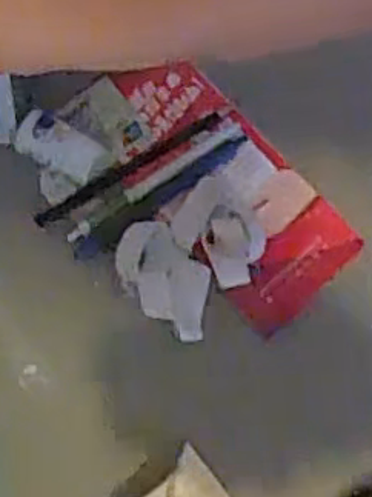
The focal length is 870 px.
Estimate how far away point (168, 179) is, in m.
0.57
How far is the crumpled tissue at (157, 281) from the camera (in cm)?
56.0
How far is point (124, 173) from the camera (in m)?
0.58
